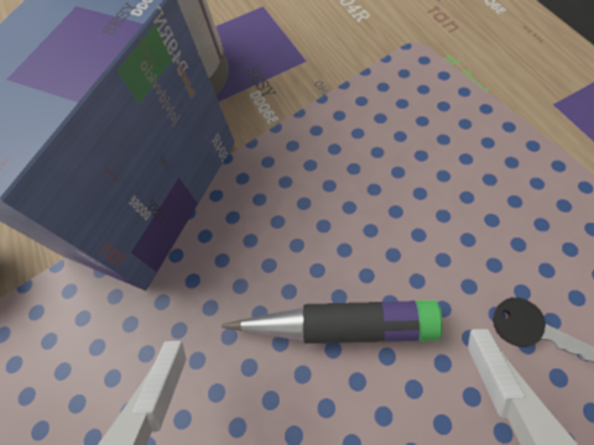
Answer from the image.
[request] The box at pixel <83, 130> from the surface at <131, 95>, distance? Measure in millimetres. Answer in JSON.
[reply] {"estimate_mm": 24}
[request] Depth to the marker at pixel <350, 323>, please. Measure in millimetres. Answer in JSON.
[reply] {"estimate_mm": 171}
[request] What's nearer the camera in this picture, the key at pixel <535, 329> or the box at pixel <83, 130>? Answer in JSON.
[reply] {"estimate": "box"}
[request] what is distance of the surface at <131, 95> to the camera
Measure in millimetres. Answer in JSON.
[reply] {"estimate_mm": 155}
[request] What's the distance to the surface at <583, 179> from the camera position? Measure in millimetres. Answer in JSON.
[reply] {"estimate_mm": 206}
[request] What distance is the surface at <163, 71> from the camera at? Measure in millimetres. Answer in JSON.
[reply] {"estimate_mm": 166}
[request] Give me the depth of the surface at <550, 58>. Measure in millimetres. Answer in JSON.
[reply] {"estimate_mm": 245}
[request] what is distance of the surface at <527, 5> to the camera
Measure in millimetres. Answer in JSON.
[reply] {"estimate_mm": 267}
